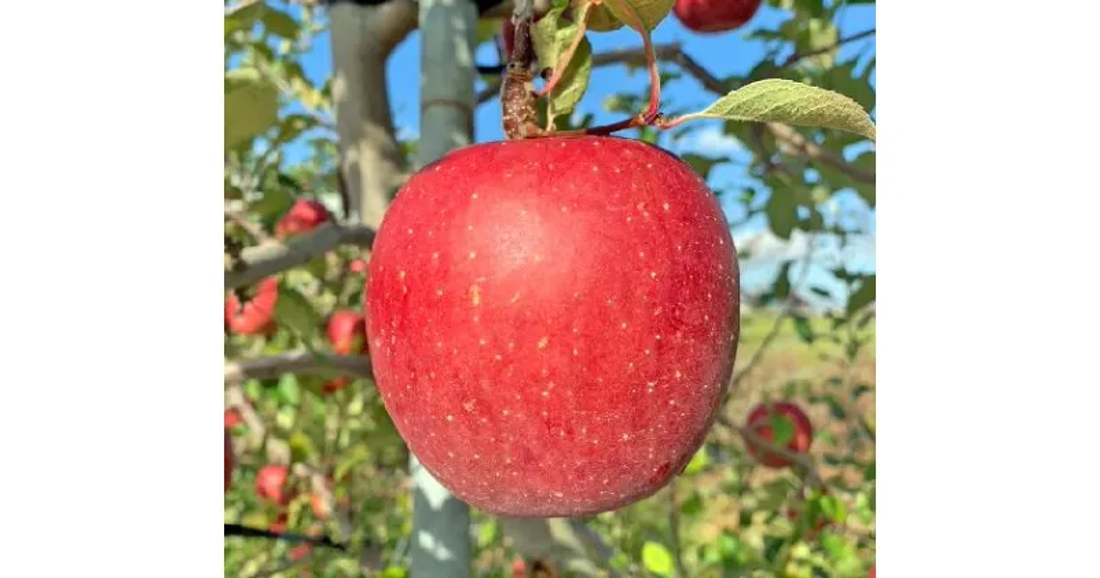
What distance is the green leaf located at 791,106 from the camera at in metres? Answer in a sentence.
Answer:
The range from the camera to the green leaf located at 791,106 is 0.284 meters.
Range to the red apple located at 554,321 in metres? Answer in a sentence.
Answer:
From where the picture was taken, the red apple located at 554,321 is about 0.292 meters away.
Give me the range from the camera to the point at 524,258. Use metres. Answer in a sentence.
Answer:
The depth at the point at 524,258 is 0.292 meters.
